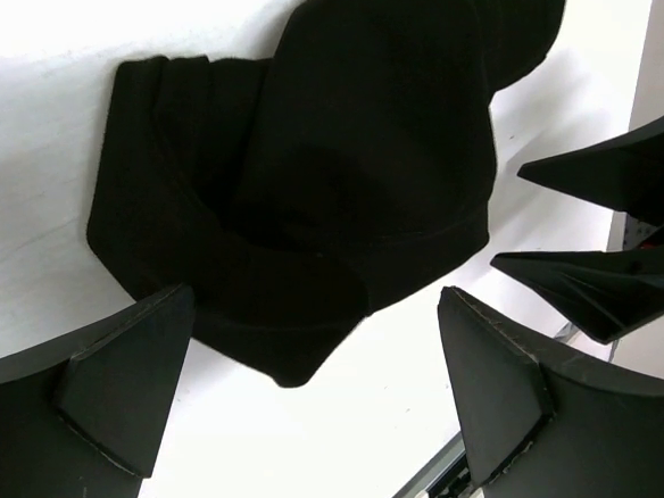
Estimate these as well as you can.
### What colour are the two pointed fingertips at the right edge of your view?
The two pointed fingertips at the right edge are black.

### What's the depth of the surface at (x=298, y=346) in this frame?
Somewhere near 20.0 centimeters.

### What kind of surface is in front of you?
It is a flat, white surface, like a tabletop.

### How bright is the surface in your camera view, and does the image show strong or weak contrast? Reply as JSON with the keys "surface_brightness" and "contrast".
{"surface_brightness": "bright", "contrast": "strong"}

